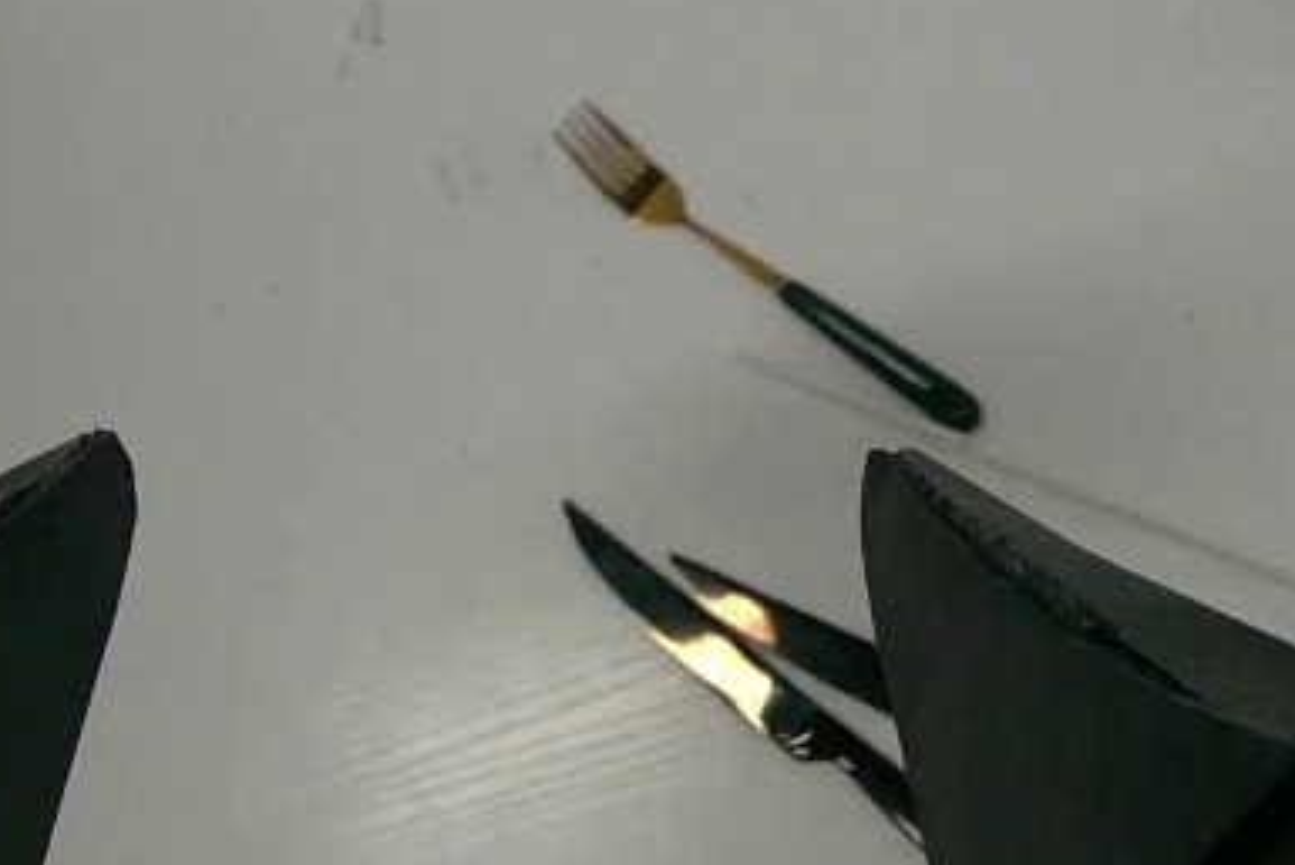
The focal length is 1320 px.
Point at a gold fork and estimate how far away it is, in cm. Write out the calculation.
Location: (610, 159)
Edges: (562, 122), (962, 429)
Apparent span = sqrt((962 - 562)^2 + (429 - 122)^2) = 504 px
Actual span: about 19.6 cm
Depth = focal length * actual span / apparent span = 1320 * 19.6 / 504 = 51.3 cm
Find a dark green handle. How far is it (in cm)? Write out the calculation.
Location: (872, 351)
Edges: (778, 290), (977, 423)
Apparent span = sqrt((977 - 778)^2 + (423 - 290)^2) = 239 px
Actual span: about 8.4 cm
Depth = focal length * actual span / apparent span = 1320 * 8.4 / 239 = 46.4 cm
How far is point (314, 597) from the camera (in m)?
0.47
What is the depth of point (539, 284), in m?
0.51
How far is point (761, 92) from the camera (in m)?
0.53
